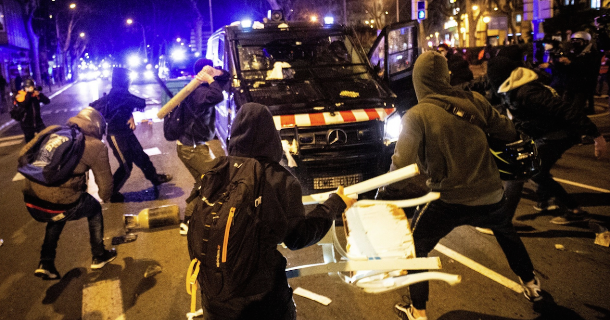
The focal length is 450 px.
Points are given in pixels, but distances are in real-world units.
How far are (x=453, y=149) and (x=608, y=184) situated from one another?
4541 millimetres

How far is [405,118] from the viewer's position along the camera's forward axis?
2.93 meters

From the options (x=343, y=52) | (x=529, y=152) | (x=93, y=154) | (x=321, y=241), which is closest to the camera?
(x=321, y=241)

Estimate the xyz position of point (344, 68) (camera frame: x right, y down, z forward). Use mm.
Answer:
(589, -1346, 6578)

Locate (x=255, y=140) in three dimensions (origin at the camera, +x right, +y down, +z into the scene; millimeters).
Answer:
(-241, -94, 2191)

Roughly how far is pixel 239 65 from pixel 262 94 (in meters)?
0.84

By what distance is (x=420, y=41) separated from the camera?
6418mm

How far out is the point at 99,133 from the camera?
457cm

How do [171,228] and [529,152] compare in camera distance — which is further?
[171,228]

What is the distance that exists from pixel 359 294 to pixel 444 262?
101 centimetres

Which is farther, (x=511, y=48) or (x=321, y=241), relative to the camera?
(x=511, y=48)

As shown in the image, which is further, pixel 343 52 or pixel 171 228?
pixel 343 52

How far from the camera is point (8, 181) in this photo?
8.57 meters

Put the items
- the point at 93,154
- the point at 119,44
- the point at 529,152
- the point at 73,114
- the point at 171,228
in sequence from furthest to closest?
1. the point at 119,44
2. the point at 73,114
3. the point at 171,228
4. the point at 93,154
5. the point at 529,152

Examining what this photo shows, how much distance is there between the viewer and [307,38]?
680 centimetres

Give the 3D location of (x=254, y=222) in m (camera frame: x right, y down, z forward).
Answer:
(-0.22, 0.28, 1.98)

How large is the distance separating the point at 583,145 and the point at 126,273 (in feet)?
27.0

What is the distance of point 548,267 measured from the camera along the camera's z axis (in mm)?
4008

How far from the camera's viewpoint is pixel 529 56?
64.3ft

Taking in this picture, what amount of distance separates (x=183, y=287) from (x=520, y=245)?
2.85 meters

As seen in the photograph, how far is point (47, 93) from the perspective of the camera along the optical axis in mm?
36906

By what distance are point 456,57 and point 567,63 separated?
8.03 feet

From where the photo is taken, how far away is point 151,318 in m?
3.61
